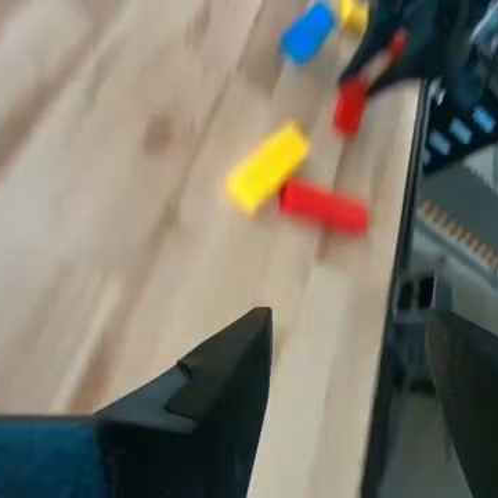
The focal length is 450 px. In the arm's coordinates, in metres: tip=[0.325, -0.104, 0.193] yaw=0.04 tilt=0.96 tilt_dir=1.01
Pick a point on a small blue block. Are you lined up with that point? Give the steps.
Small blue block: at (306, 35)
Where the gripper would land if lowered straight down: (107, 393)
Offset right in the image ~ 0.115 m
Offset up in the image ~ 0.336 m
Image right, in the arm's axes = (cos(yaw), sin(yaw)) = (cos(0.04), sin(0.04)) = (0.999, 0.040)
Image up, in the arm's axes = (-sin(yaw), cos(yaw)) = (-0.040, 0.999)
Move = offset right * image right + offset up * image up = 0.115 * (0.999, 0.040) + 0.336 * (-0.040, 0.999) = (0.101, 0.340) m
Goal = tip + move = (0.325, -0.104) + (0.101, 0.340) = (0.426, 0.236) m
Distance to move = sqrt(0.101**2 + 0.340**2) = 0.355 m
Lined up (within 0.02 m)? 0.355 >= 0.02, so no
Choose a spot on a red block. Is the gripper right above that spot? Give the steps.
Red block: at (336, 212)
Where the gripper would land if lowered straight down: (107, 393)
Offset right in the image ~ 0.161 m
Offset up in the image ~ 0.164 m
Image right, in the arm's axes = (cos(yaw), sin(yaw)) = (cos(0.04), sin(0.04)) = (0.999, 0.040)
Image up, in the arm's axes = (-sin(yaw), cos(yaw)) = (-0.040, 0.999)
Move = offset right * image right + offset up * image up = 0.161 * (0.999, 0.040) + 0.164 * (-0.040, 0.999) = (0.154, 0.170) m
Goal = tip + move = (0.325, -0.104) + (0.154, 0.170) = (0.479, 0.066) m
Distance to move = sqrt(0.154**2 + 0.170**2) = 0.229 m
Lined up (within 0.02 m)? 0.229 >= 0.02, so no
